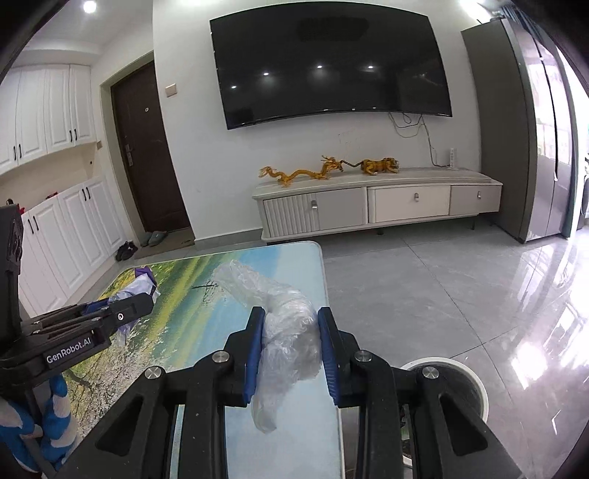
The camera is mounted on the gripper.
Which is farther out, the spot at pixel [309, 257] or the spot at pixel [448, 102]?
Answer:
the spot at pixel [448, 102]
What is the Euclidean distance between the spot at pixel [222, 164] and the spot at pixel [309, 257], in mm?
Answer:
1242 mm
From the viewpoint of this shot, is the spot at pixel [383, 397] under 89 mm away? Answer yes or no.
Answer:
yes
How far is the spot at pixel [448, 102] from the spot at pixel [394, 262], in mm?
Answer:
1265 mm
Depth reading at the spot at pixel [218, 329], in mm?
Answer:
315 mm
